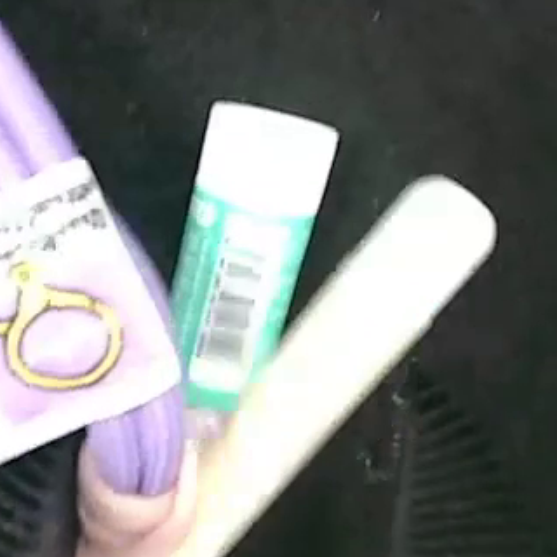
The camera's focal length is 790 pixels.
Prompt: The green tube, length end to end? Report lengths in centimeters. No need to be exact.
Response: 5 centimeters

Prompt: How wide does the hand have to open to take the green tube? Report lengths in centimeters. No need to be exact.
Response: 2 centimeters

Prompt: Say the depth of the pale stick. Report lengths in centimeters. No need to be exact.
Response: 14 centimeters

